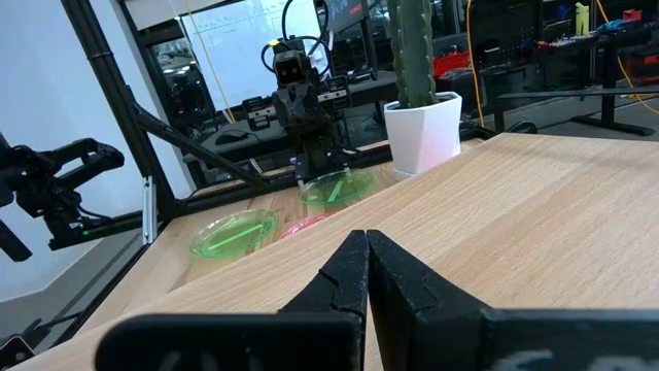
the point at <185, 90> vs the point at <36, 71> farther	point at <185, 90>
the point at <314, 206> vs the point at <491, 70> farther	point at <491, 70>
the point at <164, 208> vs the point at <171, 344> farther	point at <164, 208>
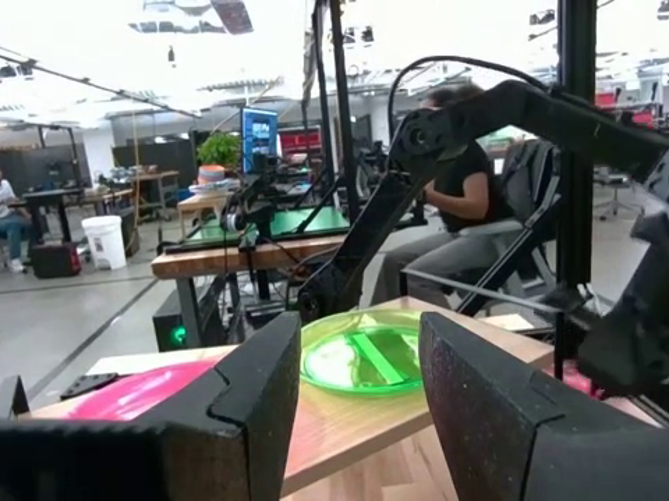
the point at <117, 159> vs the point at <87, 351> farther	point at <117, 159>
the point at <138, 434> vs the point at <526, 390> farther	point at <526, 390>
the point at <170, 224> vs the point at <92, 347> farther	point at <170, 224>
